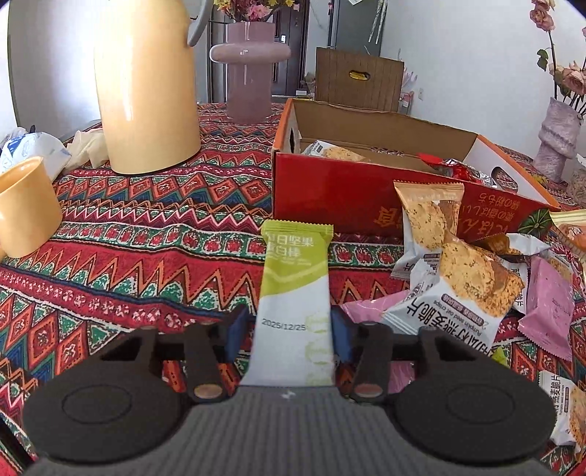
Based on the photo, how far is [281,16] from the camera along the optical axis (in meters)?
3.35

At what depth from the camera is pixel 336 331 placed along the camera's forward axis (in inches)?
4.53

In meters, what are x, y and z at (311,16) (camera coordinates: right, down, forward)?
(0.356, -3.715, 3.312)

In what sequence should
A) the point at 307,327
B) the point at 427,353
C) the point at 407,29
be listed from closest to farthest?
the point at 427,353 → the point at 307,327 → the point at 407,29

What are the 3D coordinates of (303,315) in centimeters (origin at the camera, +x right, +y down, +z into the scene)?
(0.7, 3.6, 13.5)

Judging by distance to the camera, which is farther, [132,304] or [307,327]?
[132,304]

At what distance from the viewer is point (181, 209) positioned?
0.24m

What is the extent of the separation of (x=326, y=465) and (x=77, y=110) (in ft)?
12.12

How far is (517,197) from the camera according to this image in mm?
190

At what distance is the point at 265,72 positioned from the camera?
1.412 feet

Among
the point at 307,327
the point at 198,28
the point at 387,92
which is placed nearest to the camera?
the point at 307,327

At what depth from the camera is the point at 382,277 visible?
20.2 cm

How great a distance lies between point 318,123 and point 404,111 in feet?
6.22

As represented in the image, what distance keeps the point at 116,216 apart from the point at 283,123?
19.4 centimetres

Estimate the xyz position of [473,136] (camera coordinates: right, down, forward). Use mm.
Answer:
(311, -183, 362)

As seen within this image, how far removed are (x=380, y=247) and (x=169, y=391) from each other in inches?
8.15

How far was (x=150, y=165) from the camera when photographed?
304 millimetres

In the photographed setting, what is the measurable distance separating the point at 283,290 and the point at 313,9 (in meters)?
4.88

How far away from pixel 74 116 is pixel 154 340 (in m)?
3.68

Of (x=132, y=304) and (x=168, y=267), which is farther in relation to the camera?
(x=168, y=267)

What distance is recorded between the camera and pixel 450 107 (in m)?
1.26

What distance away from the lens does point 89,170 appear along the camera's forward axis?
32.4 cm

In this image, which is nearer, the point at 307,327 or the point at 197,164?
the point at 307,327
